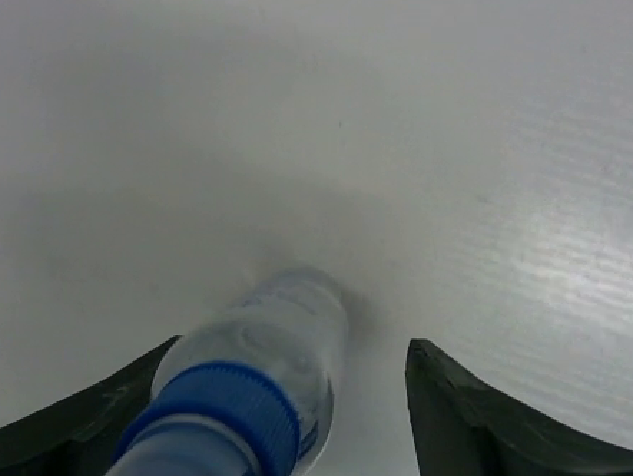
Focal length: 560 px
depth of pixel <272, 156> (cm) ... 17.1
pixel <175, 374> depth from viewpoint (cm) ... 8.6
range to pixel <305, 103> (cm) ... 16.9
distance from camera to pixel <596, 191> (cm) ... 16.1
